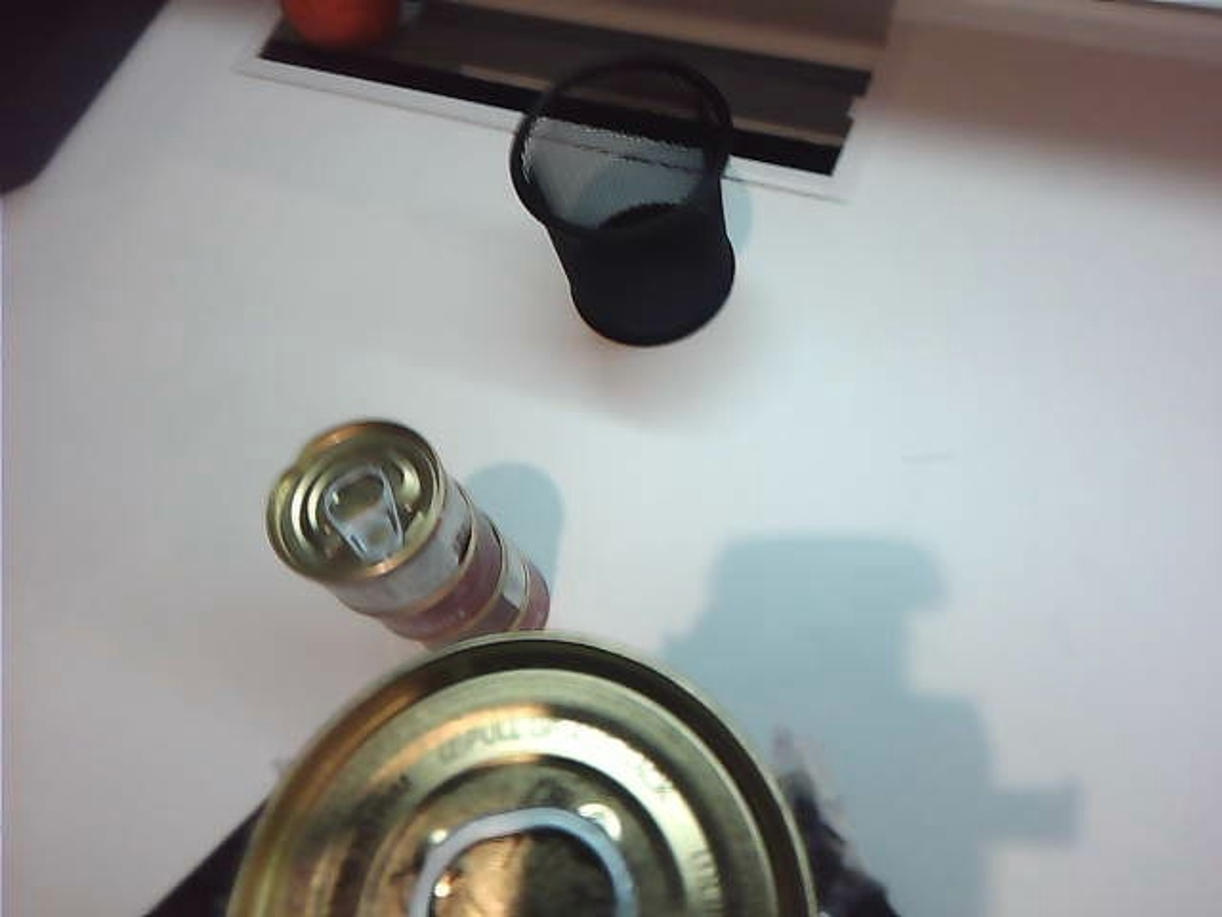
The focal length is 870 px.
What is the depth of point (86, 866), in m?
0.384
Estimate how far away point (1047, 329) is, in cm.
39.4
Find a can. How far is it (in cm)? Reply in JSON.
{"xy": [516, 774], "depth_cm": 8.5}
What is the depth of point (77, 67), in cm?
54.9
